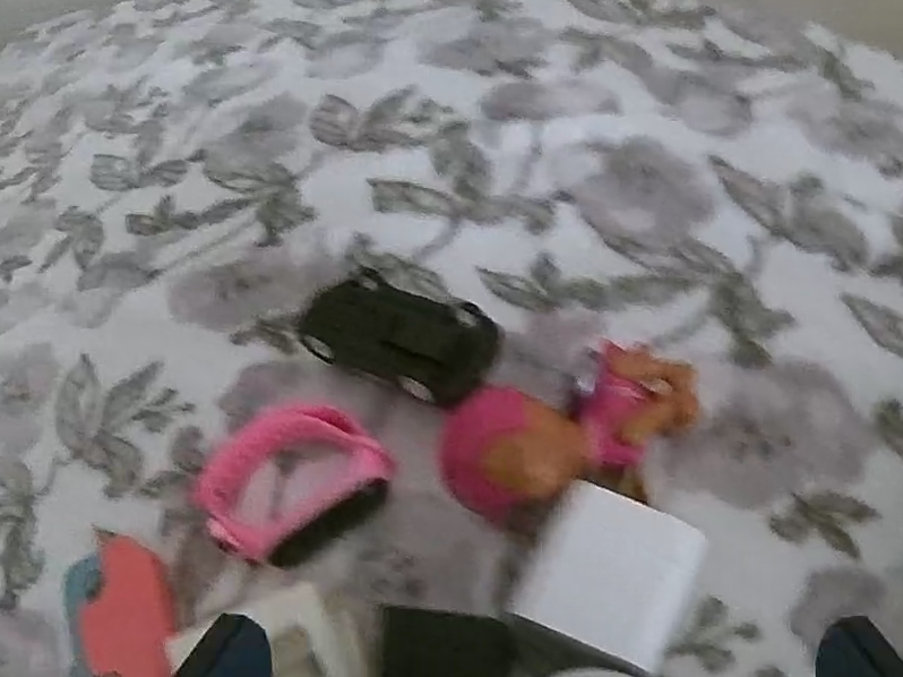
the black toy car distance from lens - 220 millimeters
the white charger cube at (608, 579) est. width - 45 millimeters
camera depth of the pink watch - 207 millimeters
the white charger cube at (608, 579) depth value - 181 millimeters
